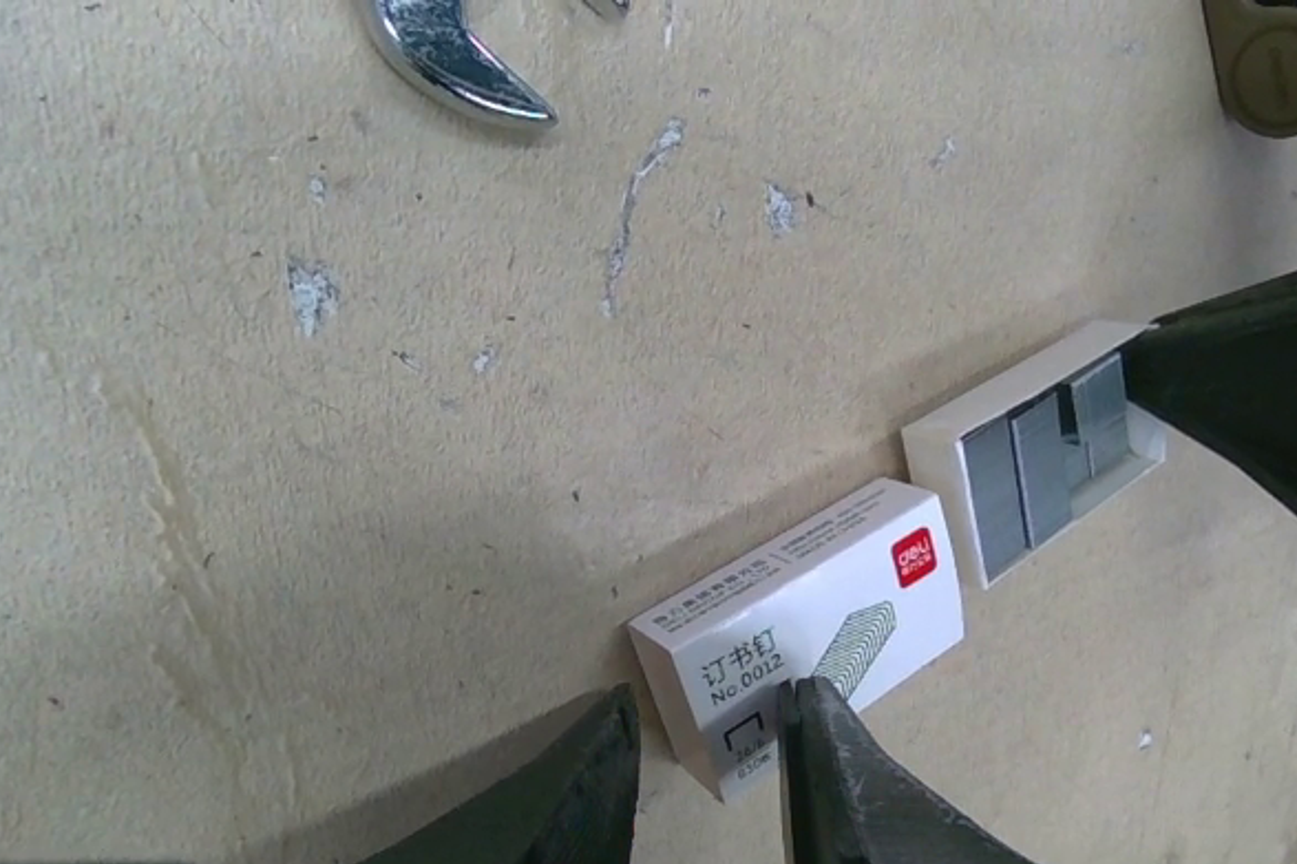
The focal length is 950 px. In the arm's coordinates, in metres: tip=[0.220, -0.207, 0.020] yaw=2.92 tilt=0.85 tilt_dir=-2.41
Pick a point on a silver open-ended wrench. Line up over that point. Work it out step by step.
Silver open-ended wrench: pixel (465, 78)
Spot straight below the gripper: (724, 700)
Gap right in the image ≈ -0.035 m
Gap up in the image ≈ 0.086 m
Image right, in the arm's axes = (cos(yaw), sin(yaw)) = (cos(2.92), sin(2.92)) = (-0.976, 0.220)
Image up, in the arm's axes = (-sin(yaw), cos(yaw)) = (-0.220, -0.976)
Move = gap right × image right + gap up × image up = -0.035 × (-0.976, 0.220) + 0.086 × (-0.220, -0.976) = (0.015, -0.092) m
New position = tip + move = (0.220, -0.207) + (0.015, -0.092) = (0.235, -0.299) m
Distance to move = √(0.015² + (-0.092)²) = 0.093 m
Lined up already (within 0.02 m)? 0.093 ≥ 0.02, so no
